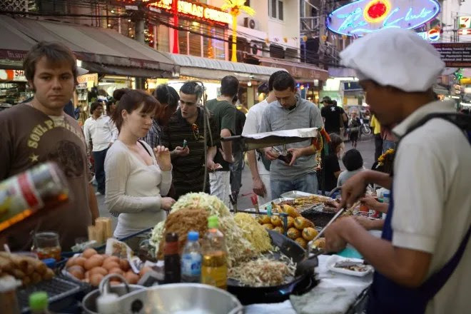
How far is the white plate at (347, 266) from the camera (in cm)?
274.2
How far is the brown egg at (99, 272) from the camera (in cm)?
216.2
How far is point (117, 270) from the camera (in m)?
2.172
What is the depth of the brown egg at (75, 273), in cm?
218.0
